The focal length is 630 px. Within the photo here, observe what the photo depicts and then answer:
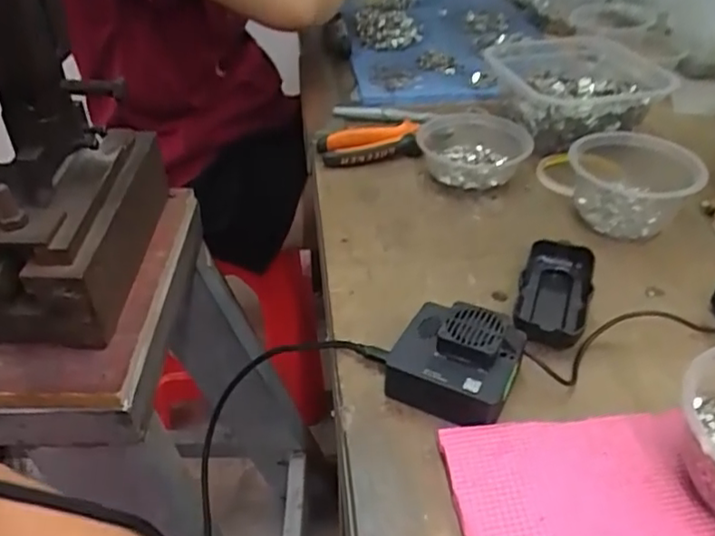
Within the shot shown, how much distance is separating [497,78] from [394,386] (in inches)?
20.08

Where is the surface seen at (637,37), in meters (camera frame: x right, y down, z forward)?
(0.388, -0.320, 0.871)

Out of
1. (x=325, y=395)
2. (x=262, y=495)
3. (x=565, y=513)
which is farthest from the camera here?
(x=325, y=395)

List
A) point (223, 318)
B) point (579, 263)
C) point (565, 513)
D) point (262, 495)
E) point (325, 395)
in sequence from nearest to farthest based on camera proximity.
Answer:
point (565, 513), point (579, 263), point (223, 318), point (262, 495), point (325, 395)

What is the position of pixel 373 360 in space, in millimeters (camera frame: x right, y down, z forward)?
(12, 66, 447)

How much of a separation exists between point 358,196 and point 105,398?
0.296 m

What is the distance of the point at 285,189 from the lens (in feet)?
2.918

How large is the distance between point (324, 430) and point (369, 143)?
2.315 ft

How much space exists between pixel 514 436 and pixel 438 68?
22.50 inches

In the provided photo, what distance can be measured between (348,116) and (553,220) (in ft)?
0.917

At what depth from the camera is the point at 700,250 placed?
0.554 metres

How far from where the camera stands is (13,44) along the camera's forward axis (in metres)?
0.446

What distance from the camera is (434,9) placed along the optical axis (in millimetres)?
1102

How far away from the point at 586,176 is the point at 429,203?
0.149 m

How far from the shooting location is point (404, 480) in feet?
1.245

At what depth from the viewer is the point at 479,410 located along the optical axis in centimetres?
39.5

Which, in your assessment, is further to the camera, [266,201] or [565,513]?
[266,201]

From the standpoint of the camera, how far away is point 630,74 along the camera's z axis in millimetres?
754

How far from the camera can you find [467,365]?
0.407 m

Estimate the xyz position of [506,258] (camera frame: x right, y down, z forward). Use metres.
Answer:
(0.129, -0.008, 0.546)

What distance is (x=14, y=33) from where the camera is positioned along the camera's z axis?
0.445 m

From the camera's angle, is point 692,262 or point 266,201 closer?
point 692,262
